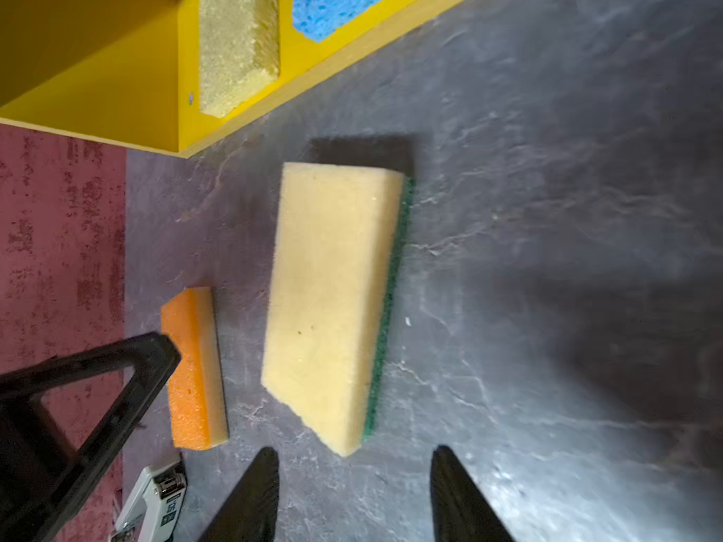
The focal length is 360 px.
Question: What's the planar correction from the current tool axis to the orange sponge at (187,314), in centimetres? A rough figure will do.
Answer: left: 13 cm / down: 7 cm

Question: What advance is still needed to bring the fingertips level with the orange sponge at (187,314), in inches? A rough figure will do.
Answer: 7 in

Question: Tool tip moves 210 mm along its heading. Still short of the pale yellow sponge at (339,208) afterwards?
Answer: no

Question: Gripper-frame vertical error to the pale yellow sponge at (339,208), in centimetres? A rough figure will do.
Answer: up: 4 cm

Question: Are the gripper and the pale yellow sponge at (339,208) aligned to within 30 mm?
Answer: no

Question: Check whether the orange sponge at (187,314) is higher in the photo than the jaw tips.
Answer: yes

